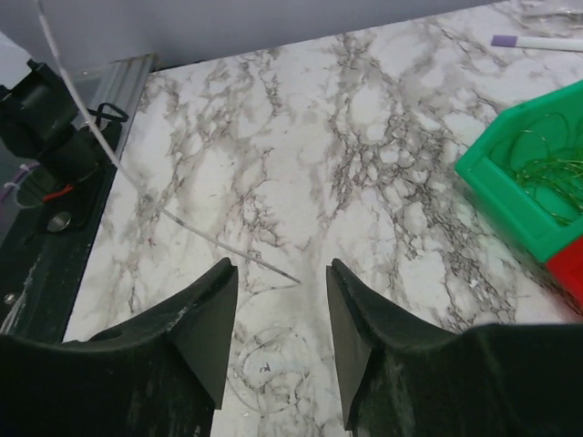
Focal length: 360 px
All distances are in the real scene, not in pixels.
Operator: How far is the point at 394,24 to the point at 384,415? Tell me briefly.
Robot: I'd say 64.5 cm.
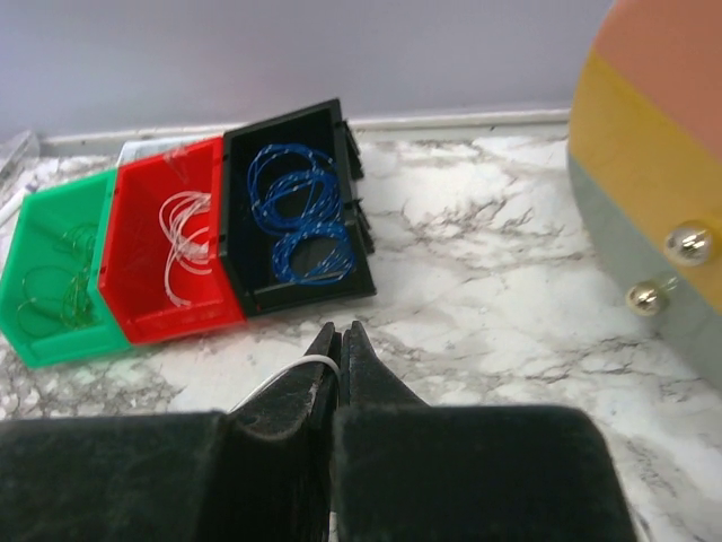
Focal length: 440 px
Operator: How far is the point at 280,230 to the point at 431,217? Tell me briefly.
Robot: I'd say 15.2 cm.
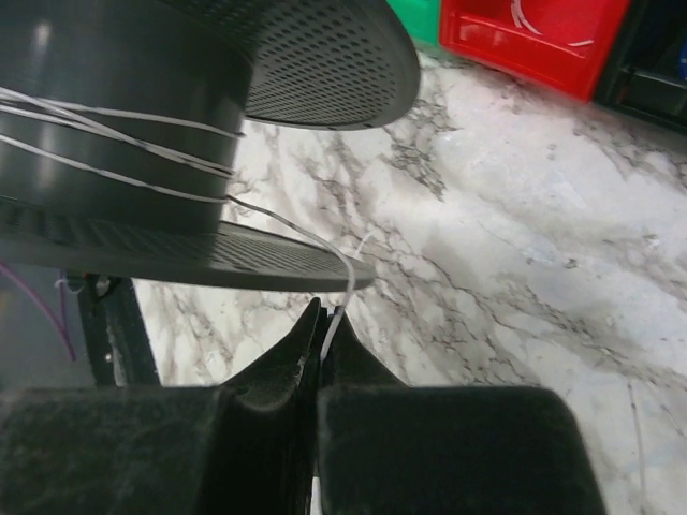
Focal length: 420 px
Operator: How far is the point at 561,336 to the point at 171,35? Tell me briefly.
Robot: I'd say 26.4 cm.
